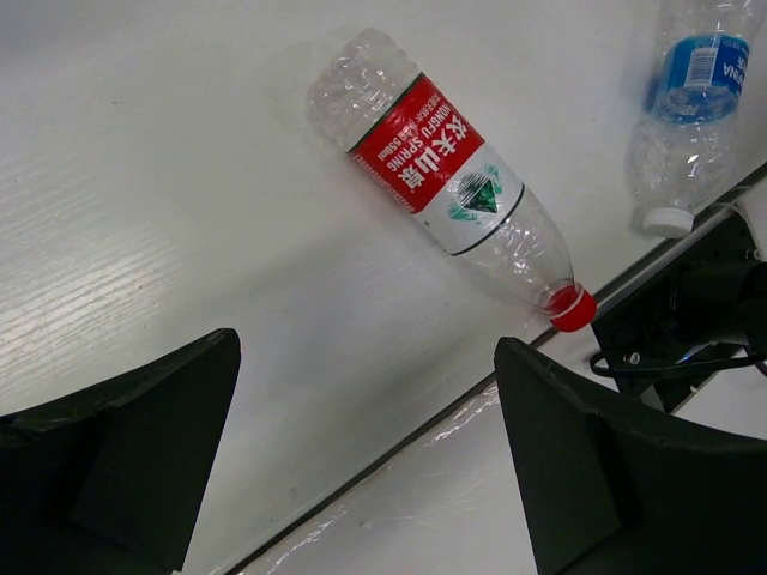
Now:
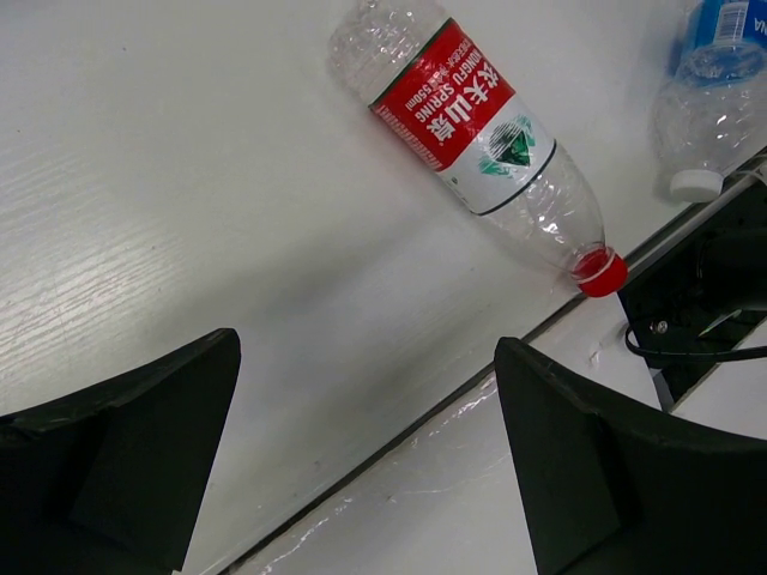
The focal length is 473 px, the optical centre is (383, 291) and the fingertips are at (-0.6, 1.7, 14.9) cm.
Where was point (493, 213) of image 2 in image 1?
[465, 253]
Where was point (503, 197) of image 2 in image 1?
[474, 239]
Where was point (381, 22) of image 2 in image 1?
[354, 80]
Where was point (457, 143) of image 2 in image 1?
[427, 190]
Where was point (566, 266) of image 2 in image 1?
[538, 302]
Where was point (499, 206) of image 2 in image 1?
[470, 247]
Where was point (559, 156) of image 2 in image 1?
[526, 201]
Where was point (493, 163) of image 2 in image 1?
[461, 210]
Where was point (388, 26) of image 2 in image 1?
[361, 84]
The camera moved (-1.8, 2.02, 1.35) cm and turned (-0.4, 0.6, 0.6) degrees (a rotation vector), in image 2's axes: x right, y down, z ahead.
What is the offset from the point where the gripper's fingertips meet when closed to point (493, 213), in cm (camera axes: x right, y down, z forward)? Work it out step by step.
Match in image 1: (465, 253)
Lens distortion: small
With the camera's turn undone = (465, 253) rotated by (0.4, -0.6, -0.6) degrees = (460, 249)
Parallax in y = 249 - 213 = 36 px
Pixels from centre = 249 - 291 = -42 px
Depth = (focal length * move down - pixels from centre * move ahead) / parallax = (473 * 2.02 - (-42) * 1.35) / 36 = (955.46 - (-56.7)) / 36 = 1012.16 / 36 = 28.1 cm
Right of the camera = (x - centre x) * depth / focal length = (493 - 383) * 28.1 / 473 = 6.5 cm
Down from the camera = (y - centre y) * depth / focal length = (213 - 291) * 28.1 / 473 = -4.6 cm
From the fingertips = (right, down, depth) - fingertips = (6.5, -4.6, 28.1) - (-0.6, 1.7, 14.9) = (7.1, -6.3, 13.2) cm
Is that point where the fingertips would close? no
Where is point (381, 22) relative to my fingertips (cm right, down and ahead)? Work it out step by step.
Match in image 1: (354, 80)
Lens distortion: small
With the camera's turn undone = (354, 80) rotated by (0.4, -0.6, -0.6) degrees = (347, 76)
Parallax in y = 76 - 22 = 54 px
Pixels from centre = 76 - 291 = -215 px
Depth = (focal length * move down - pixels from centre * move ahead) / parallax = (473 * 2.02 - (-215) * 1.35) / 54 = (955.46 - (-290.25)) / 54 = 1245.71 / 54 = 23.1 cm
Right of the camera ~ -0.1 cm
Down from the camera ~ -13.4 cm
From the fingertips = (right, down, depth) - fingertips = (-0.1, -13.4, 23.1) - (-0.6, 1.7, 14.9) = (0.5, -15.1, 8.2) cm
Is that point where the fingertips would close? no
